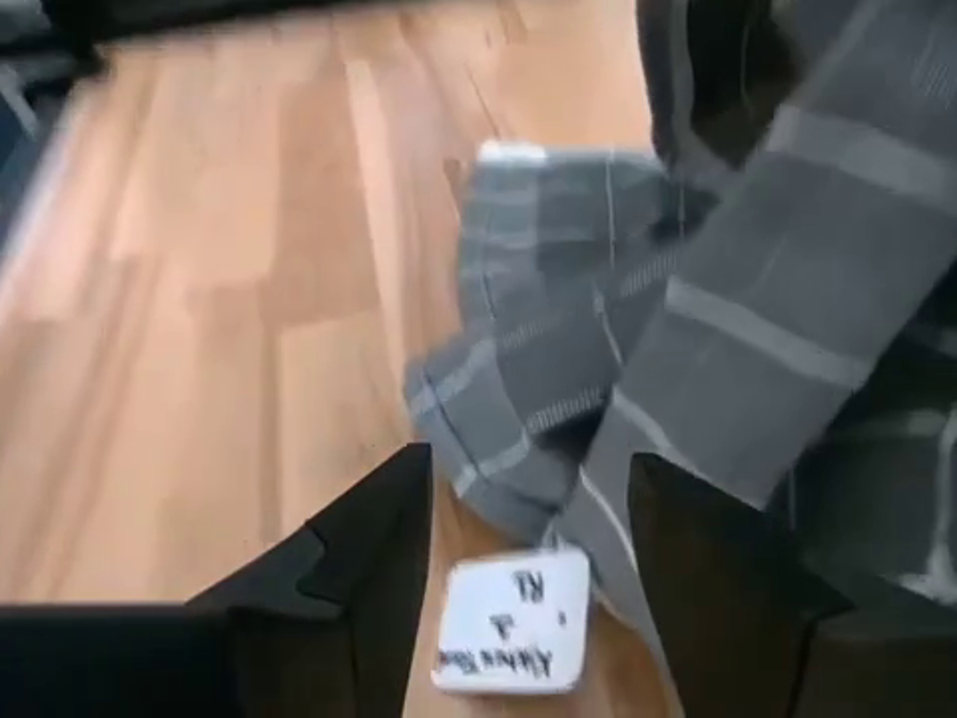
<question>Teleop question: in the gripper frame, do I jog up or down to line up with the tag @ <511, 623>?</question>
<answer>down</answer>
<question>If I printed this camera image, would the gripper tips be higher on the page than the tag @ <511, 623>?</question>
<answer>yes</answer>
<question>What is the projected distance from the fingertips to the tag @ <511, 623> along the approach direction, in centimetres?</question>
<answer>3.6 cm</answer>
